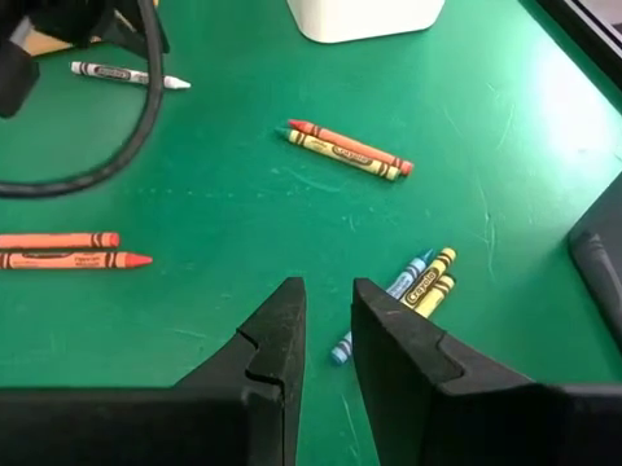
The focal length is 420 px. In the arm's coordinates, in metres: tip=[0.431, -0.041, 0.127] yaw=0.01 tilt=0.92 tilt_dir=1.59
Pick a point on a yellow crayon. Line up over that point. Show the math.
Yellow crayon: at (434, 293)
Where the gripper would land: (317, 395)
Gap right in the image ≈ 0.068 m
Gap up in the image ≈ 0.054 m
Image right, in the arm's axes = (cos(yaw), sin(yaw)) = (cos(0.01), sin(0.01)) = (1.000, 0.010)
Image up, in the arm's axes = (-sin(yaw), cos(yaw)) = (-0.010, 1.000)
Move = gap right × image right + gap up × image up = 0.068 × (1.000, 0.010) + 0.054 × (-0.010, 1.000) = (0.067, 0.055) m
New position = tip + move = (0.431, -0.041) + (0.067, 0.055) = (0.498, 0.014) m
Length of the move = √(0.067² + 0.055²) = 0.087 m
Lined up before the move (within 0.02 m)? 0.087 ≥ 0.02, so no
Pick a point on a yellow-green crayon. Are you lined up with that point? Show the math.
Yellow-green crayon: at (302, 140)
Where the gripper would land: (317, 395)
Gap right in the image ≈ -0.007 m
Gap up in the image ≈ 0.164 m
Image right, in the arm's axes = (cos(yaw), sin(yaw)) = (cos(0.01), sin(0.01)) = (1.000, 0.010)
Image up, in the arm's axes = (-sin(yaw), cos(yaw)) = (-0.010, 1.000)
Move = gap right × image right + gap up × image up = -0.007 × (1.000, 0.010) + 0.164 × (-0.010, 1.000) = (-0.009, 0.164) m
New position = tip + move = (0.431, -0.041) + (-0.009, 0.164) = (0.422, 0.123) m
Length of the move = √((-0.009)² + 0.164²) = 0.164 m
Lined up (within 0.02 m)? 0.164 ≥ 0.02, so no
